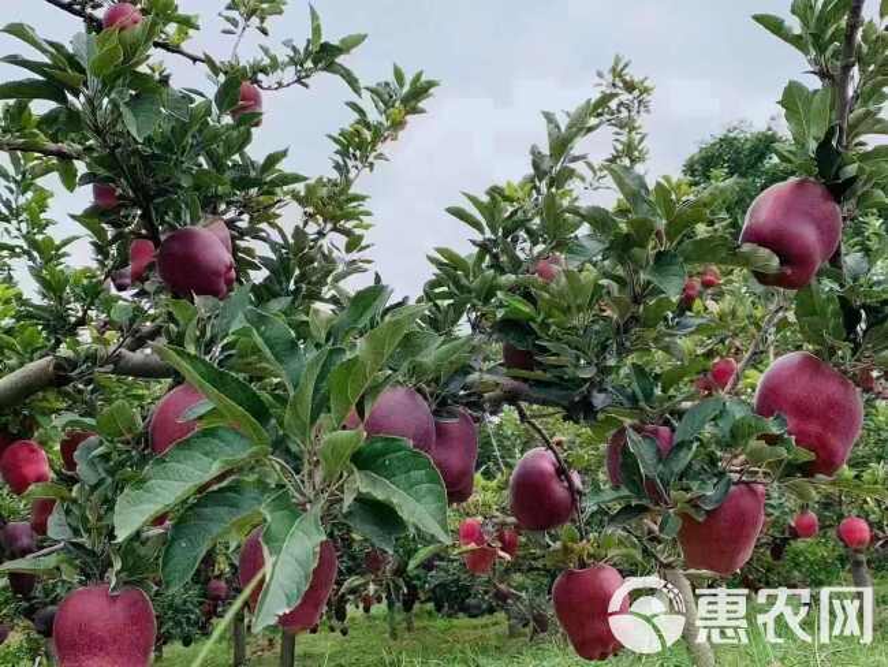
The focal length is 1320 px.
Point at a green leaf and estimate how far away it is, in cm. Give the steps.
Position in the image: (181, 476)
Opposite edges: (114, 520), (242, 435)
Span in the image = √((242 − 114)² + (520 − 435)²) = 154 px
True span ≈ 8.4 cm
Distance = focal length × true span / span in the image = 1320 × 8.4 / 154 = 72.0 cm
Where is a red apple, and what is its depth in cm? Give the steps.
Position in the image: (813, 407)
Opposite edges: (778, 360), (847, 457)
Span in the image = √((847 − 778)² + (457 − 360)²) = 119 px
True span ≈ 8.9 cm
Distance = focal length × true span / span in the image = 1320 × 8.9 / 119 = 98.7 cm
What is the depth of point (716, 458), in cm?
99.5
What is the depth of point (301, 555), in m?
0.699
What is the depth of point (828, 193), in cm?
98.1
